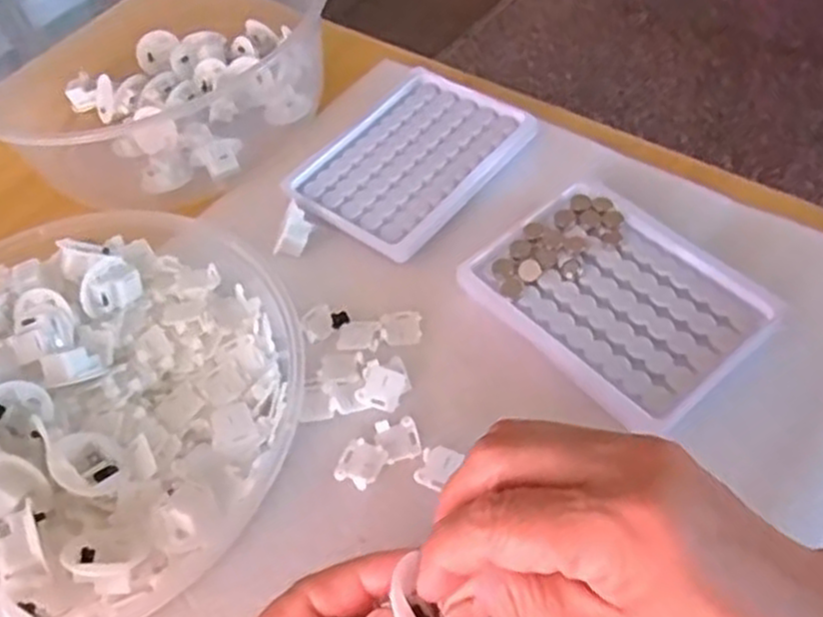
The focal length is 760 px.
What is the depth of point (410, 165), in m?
0.45
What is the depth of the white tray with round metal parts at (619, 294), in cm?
37.9
